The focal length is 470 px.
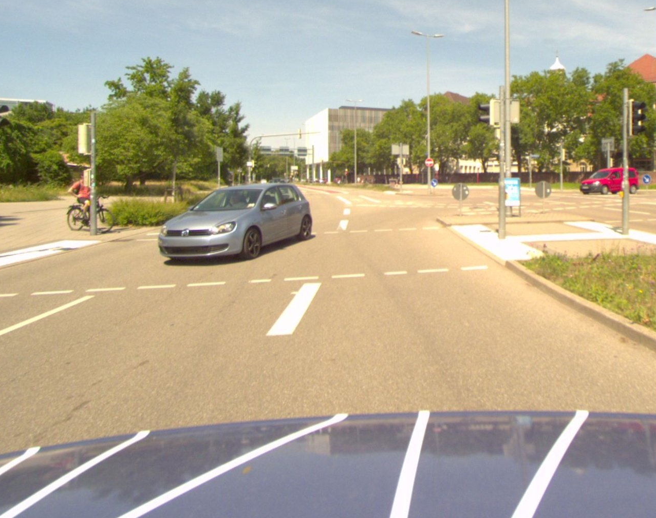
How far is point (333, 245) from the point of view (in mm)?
11777

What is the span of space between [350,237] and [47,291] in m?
6.59

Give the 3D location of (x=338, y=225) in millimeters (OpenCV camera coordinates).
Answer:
(525, -1157, 16253)

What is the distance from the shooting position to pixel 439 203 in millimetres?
25566

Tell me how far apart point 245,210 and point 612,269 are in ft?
25.8

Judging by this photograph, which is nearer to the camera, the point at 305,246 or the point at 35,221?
the point at 305,246

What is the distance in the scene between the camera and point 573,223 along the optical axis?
13150mm

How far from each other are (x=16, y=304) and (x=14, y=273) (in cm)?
308

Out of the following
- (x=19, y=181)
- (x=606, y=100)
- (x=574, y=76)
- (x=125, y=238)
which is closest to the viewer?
(x=125, y=238)

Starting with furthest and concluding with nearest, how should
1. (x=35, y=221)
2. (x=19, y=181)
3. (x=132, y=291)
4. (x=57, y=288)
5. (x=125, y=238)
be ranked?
(x=19, y=181), (x=35, y=221), (x=125, y=238), (x=57, y=288), (x=132, y=291)

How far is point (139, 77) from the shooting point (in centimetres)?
5448

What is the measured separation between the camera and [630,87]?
5719cm

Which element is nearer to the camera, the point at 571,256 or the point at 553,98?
the point at 571,256

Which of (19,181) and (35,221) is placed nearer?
(35,221)

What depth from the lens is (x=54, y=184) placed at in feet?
140

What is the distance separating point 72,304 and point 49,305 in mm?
291

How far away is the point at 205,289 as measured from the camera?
8.09 meters

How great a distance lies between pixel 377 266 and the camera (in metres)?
8.90

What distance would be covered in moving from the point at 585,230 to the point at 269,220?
28.0 feet

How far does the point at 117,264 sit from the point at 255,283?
4.17 m

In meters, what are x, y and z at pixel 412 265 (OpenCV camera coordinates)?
(1.64, 0.12, 8.68)

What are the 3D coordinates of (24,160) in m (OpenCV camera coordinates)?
(-22.74, -8.07, 41.33)

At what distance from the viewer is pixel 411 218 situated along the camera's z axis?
17289 mm
